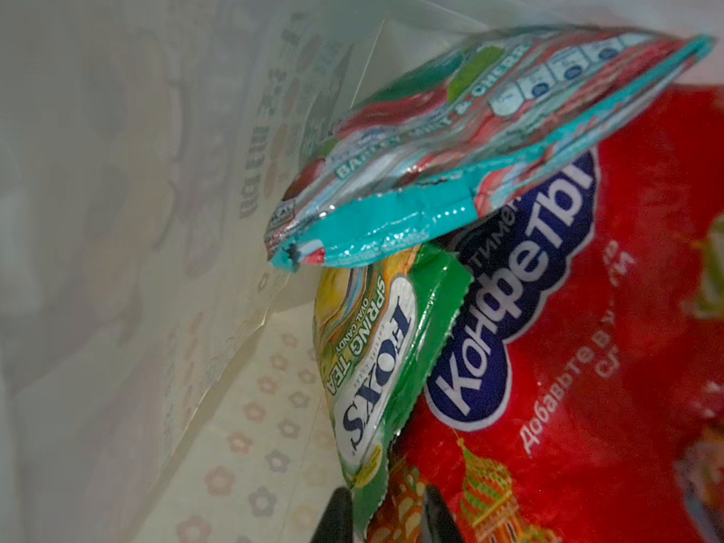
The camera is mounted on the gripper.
At what distance from the camera does the point at (400, 159) appear?
4.9 in

Tell me: the point at (502, 150) or the point at (471, 427), which is nearer the camera?
The point at (502, 150)

Where along the depth axis is the point at (347, 173), counting from the camera?
5.2 in

Camera distance of the point at (492, 70)?
5.5 in

Is the point at (597, 125) nearer to the point the photo was taken from than the point at (486, 109)?
Yes

Please give distance of the point at (597, 125) from the point at (492, 70).
2.0 in

I want to know how far the point at (471, 427) is from the point at (400, 159).
3.7 in

